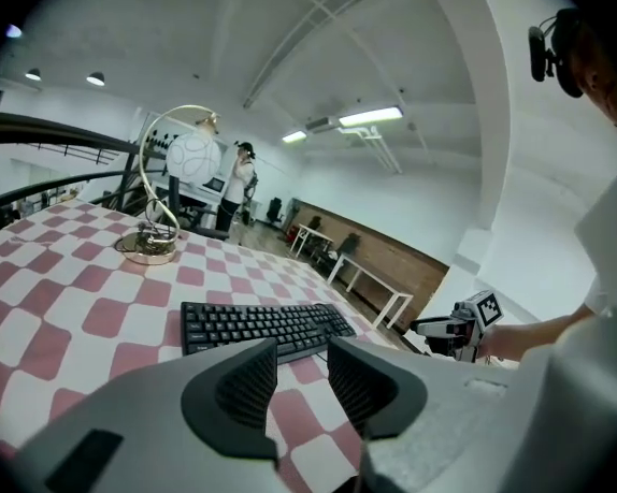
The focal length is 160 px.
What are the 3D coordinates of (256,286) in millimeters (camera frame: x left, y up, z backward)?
(163, -124, -487)

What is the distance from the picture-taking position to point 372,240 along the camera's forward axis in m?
3.398

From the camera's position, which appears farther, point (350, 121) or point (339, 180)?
point (339, 180)

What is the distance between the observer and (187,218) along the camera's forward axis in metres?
2.554

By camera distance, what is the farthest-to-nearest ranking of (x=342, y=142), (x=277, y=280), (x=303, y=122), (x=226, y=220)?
(x=303, y=122) > (x=342, y=142) > (x=226, y=220) > (x=277, y=280)

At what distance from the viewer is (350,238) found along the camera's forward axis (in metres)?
3.780

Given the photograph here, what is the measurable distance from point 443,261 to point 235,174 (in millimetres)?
3489

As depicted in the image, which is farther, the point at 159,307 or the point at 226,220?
the point at 226,220

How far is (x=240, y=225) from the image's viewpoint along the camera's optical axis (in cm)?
448.7

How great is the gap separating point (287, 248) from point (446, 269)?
3626mm

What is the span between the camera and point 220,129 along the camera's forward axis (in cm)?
446.6

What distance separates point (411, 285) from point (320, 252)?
2211 millimetres

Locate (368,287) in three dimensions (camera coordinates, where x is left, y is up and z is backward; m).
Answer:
(-1.227, -0.832, -3.175)

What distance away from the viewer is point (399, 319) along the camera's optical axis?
2.528 m

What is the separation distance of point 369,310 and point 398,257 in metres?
1.163

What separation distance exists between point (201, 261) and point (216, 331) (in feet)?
0.991

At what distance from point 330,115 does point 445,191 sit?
9.852 ft

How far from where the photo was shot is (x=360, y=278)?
3.357 meters

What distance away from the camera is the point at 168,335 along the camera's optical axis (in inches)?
7.61

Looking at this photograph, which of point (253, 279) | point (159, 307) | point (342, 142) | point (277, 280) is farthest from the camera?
point (342, 142)

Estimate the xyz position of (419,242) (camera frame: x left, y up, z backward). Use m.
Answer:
(-2.001, 0.096, -2.620)

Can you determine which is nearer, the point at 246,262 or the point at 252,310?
the point at 252,310

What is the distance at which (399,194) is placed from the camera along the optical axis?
3114 mm
